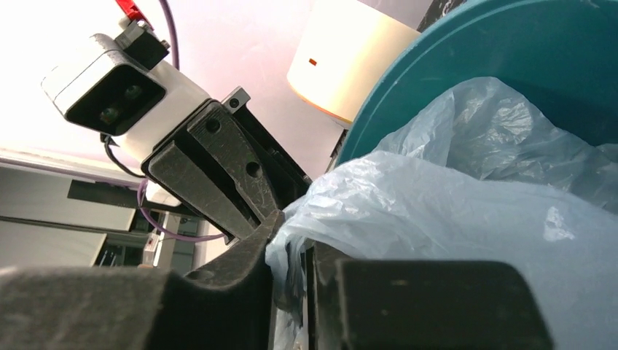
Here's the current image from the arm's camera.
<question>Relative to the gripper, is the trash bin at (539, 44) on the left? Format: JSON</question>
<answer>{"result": false}</answer>
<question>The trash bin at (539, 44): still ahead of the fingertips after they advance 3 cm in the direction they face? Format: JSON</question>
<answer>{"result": true}</answer>
